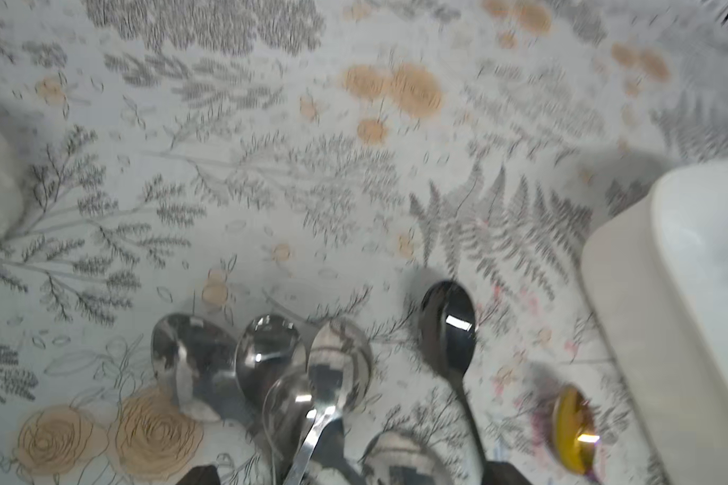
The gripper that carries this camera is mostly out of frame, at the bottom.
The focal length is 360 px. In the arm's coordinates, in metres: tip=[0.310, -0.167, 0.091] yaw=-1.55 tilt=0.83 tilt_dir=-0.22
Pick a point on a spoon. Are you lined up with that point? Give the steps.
Spoon: at (574, 434)
Going straight down, the gripper lands at: (304, 447)
Offset right in the picture ≈ 0.151 m
Offset up in the picture ≈ 0.002 m
Picture right, in the arm's axes = (cos(yaw), sin(yaw)) = (cos(-1.55), sin(-1.55)) = (0.021, -1.000)
Picture up, in the arm's axes = (-sin(yaw), cos(yaw)) = (1.000, 0.021)
Move = offset right × picture right + offset up × picture up = 0.151 × (0.021, -1.000) + 0.002 × (1.000, 0.021) = (0.005, -0.151) m
Goal = tip + move = (0.310, -0.167) + (0.005, -0.151) = (0.315, -0.318) m
Distance to move = √(0.005² + (-0.151)²) = 0.151 m
Lined up (within 0.02 m)? 0.151 ≥ 0.02, so no
